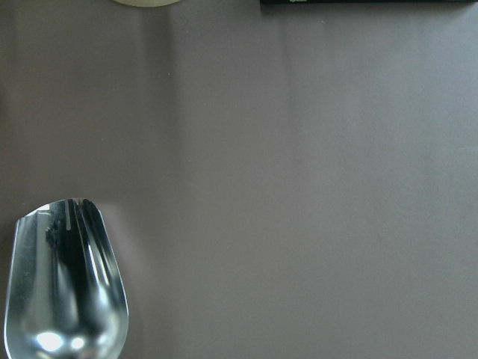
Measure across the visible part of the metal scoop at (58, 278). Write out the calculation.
Real size ≈ 8.6 cm
Opposite edges: (10, 278), (120, 278)
Size in pixels = 120 - 10 = 110 px
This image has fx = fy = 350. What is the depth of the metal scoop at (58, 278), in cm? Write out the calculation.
Distance from the camera = focal length · real size / size in pixels = 350 · 8.6 / 110 = 27.4 cm
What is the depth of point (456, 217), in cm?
32.1
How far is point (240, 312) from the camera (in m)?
0.312
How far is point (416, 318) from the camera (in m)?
0.320
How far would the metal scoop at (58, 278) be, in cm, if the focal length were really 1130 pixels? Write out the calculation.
Distance from the camera = focal length · real size / size in pixels = 1130 · 8.6 / 110 = 88.3 cm
